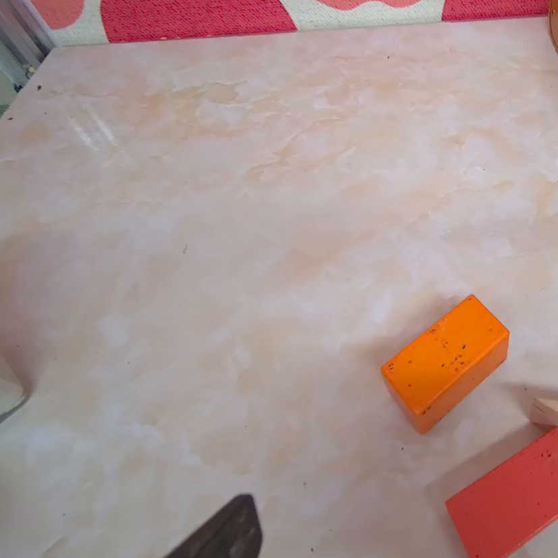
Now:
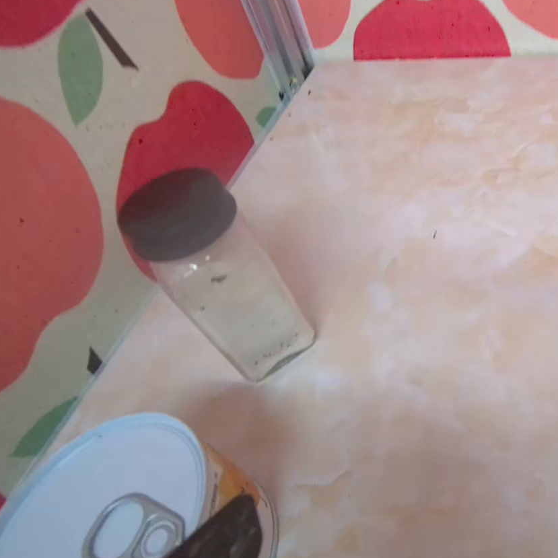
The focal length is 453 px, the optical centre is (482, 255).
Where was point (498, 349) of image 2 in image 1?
[245, 366]
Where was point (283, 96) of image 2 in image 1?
[18, 90]
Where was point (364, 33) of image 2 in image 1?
[113, 8]
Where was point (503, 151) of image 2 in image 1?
[270, 143]
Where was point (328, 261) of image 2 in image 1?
[51, 298]
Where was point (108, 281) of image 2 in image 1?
out of view
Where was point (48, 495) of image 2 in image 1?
out of view
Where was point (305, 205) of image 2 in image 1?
[26, 232]
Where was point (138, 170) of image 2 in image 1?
out of view
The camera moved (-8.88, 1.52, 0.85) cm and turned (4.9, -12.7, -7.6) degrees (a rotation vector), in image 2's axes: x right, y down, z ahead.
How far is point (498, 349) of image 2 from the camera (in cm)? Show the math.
Same point in image 1: (245, 366)
Lens distortion: small, but non-square pixels can throw off triangulation
Depth: about 25.4 cm
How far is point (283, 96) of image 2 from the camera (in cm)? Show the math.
Same point in image 1: (18, 90)
Lens distortion: small, but non-square pixels can throw off triangulation
Depth: about 54.2 cm
